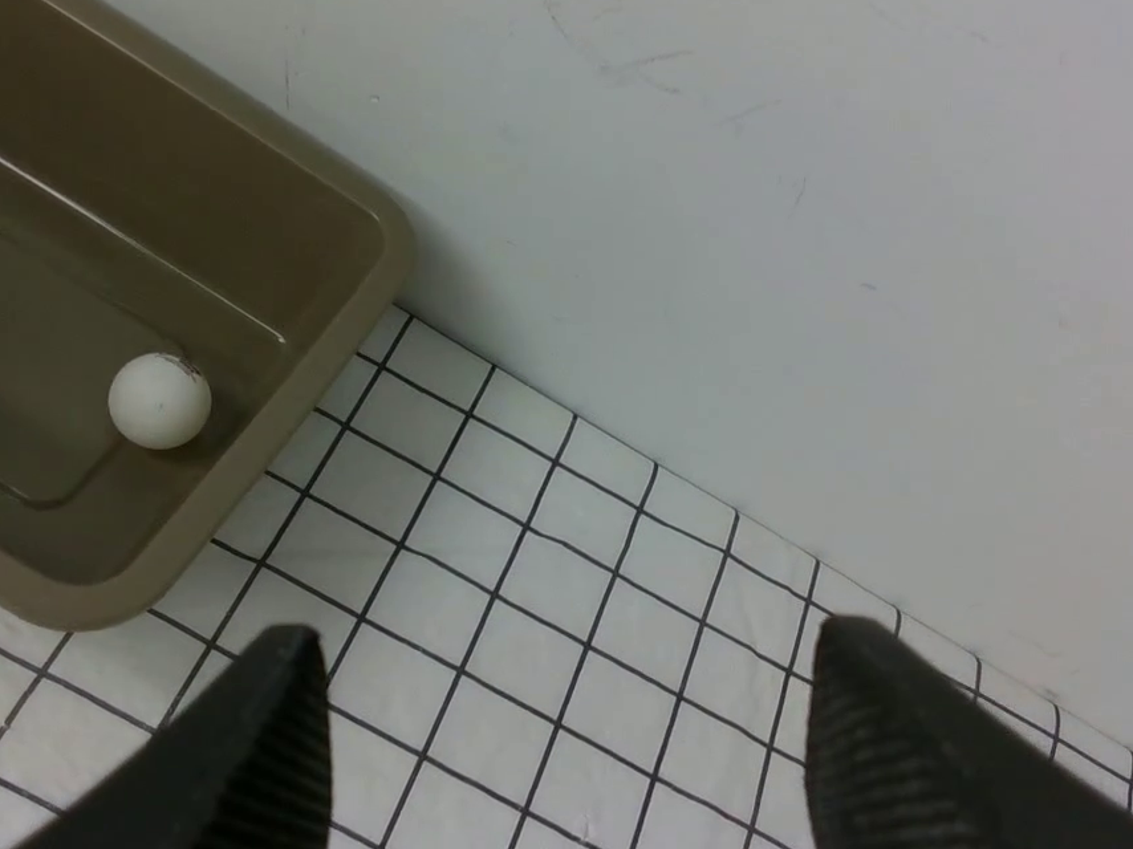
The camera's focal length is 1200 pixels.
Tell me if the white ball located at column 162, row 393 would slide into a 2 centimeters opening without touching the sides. No.
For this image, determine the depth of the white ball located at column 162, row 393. 48.4 centimeters.
